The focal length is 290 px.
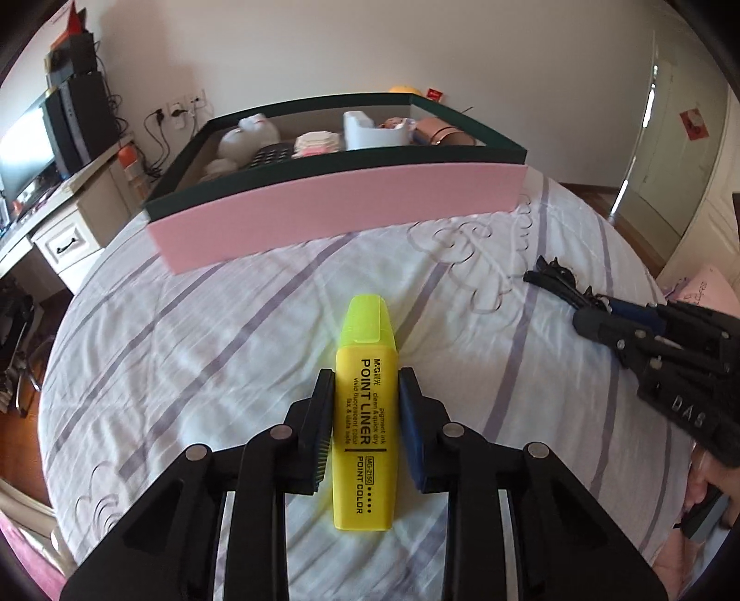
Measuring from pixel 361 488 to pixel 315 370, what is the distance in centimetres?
5.9

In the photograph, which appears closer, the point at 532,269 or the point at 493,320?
the point at 493,320

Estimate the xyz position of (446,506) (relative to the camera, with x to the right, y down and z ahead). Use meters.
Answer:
(0.032, 0.078, 0.087)

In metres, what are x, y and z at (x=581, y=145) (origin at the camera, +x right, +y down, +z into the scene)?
(1.666, -1.215, 1.436)

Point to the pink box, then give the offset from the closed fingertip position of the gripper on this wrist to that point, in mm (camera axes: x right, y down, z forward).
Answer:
[342,210], offset (-13, -95, 47)

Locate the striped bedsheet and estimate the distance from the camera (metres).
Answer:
[185, 333], 0.140 metres

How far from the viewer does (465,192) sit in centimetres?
19.0

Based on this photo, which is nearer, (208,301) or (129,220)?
(208,301)

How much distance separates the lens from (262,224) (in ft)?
0.55

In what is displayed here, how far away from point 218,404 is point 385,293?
0.10 meters

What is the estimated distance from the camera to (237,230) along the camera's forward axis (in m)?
0.17

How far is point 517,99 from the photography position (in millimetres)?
1132

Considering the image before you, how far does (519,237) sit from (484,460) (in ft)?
0.58

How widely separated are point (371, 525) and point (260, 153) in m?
0.31

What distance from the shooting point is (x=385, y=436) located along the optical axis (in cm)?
9.5

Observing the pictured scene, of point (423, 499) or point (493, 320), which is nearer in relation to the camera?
point (423, 499)

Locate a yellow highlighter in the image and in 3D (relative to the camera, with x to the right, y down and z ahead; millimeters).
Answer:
[366,416], at (1, 41, 98)

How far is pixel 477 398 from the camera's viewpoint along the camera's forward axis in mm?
117

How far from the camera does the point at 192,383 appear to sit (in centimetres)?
12.0

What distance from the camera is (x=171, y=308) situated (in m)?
0.15
